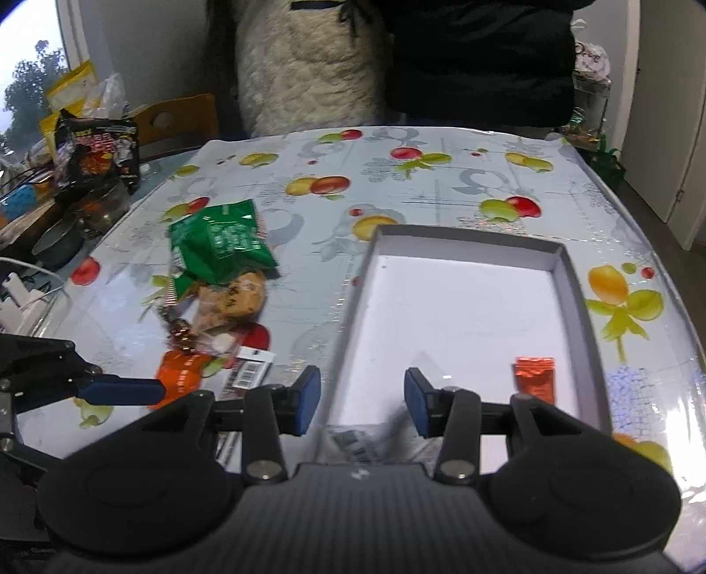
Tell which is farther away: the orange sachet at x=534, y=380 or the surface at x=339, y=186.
surface at x=339, y=186
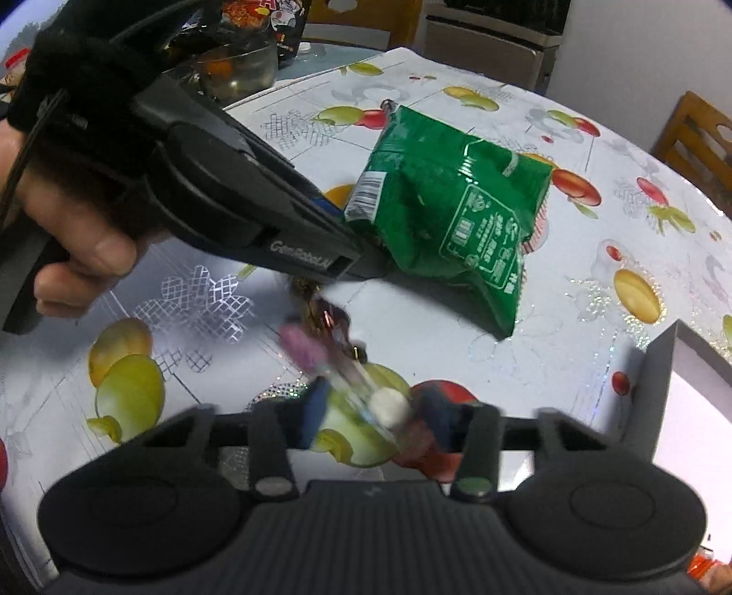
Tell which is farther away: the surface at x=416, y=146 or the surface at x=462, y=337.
surface at x=462, y=337
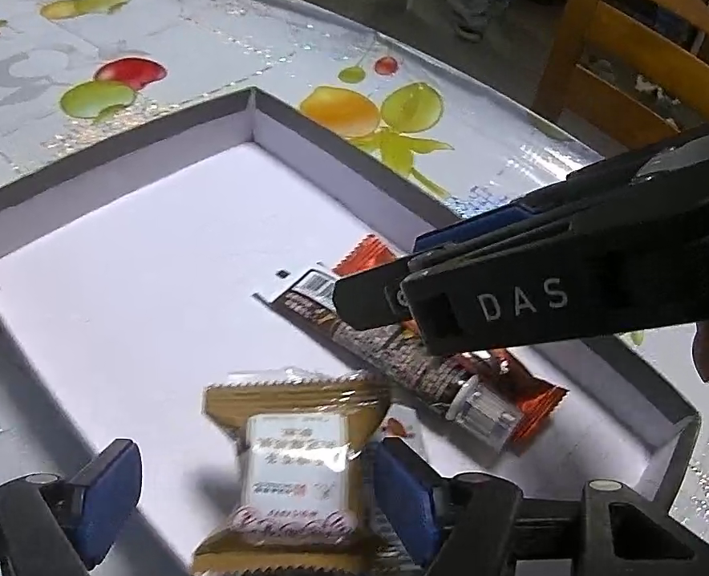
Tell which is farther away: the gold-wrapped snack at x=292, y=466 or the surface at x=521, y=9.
surface at x=521, y=9
